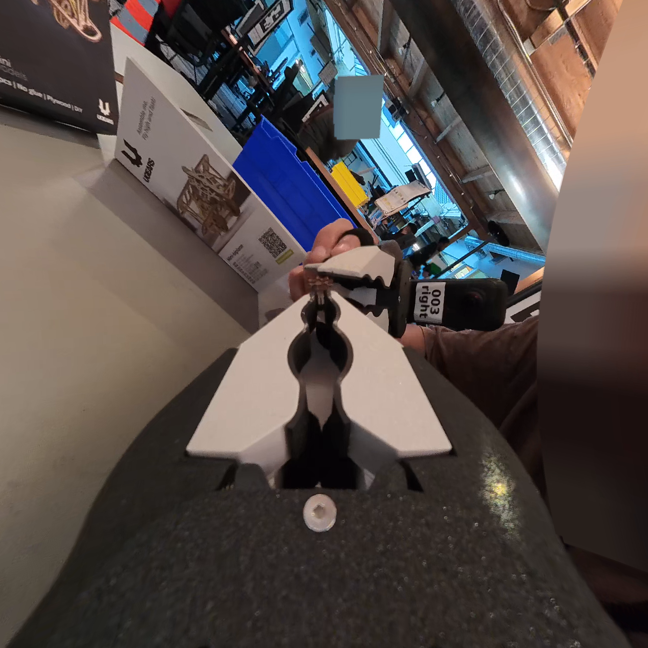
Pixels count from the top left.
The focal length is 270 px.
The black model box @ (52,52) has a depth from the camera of 173mm.
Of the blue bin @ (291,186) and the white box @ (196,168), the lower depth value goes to the white box.
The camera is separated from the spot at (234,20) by 2117mm.
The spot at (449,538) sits 47mm from the camera.
